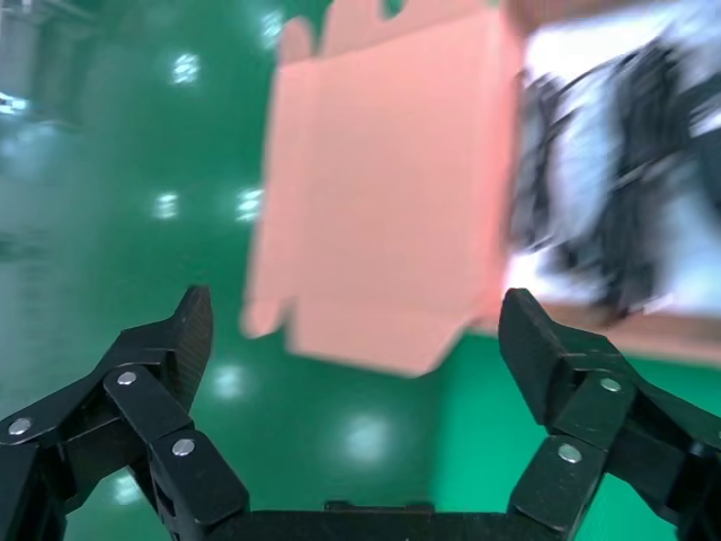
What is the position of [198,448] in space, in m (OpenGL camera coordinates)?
(-0.029, -0.032, -0.086)

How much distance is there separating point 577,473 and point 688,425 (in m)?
0.036

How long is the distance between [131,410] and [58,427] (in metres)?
0.014

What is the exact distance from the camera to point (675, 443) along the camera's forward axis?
10.3 centimetres

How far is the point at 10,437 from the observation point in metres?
0.088

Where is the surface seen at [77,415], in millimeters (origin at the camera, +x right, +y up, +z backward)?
(-60, -30, -98)

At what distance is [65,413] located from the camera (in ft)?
0.316

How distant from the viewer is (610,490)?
1.034 feet

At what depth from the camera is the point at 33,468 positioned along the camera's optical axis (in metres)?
0.082

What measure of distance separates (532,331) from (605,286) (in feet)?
0.711

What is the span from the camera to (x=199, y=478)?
79 millimetres

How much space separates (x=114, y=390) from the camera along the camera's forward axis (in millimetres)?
101

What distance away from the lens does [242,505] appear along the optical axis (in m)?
0.075

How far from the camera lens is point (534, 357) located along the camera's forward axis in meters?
0.137

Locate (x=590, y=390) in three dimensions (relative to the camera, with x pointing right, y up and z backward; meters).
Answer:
(0.049, -0.026, -0.107)
